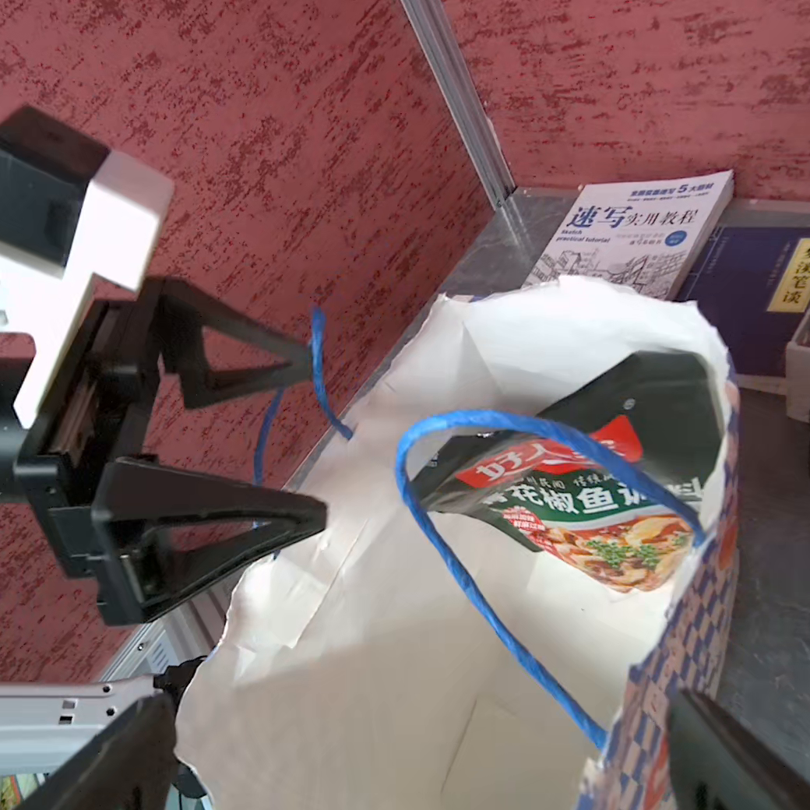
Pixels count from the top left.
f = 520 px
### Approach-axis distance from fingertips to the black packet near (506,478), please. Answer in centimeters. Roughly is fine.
Depth-wise, along the approach, the black packet near (506,478) lies in front of the fingers by 23 centimeters.

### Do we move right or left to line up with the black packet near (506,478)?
Relative to the gripper, the black packet near (506,478) is on the right.

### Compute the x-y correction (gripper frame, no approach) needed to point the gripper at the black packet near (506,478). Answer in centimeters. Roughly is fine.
To center the black packet near (506,478) on the tool axis, the gripper moves 6 centimeters to the right and 9 centimeters down.

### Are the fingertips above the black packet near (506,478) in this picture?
No.

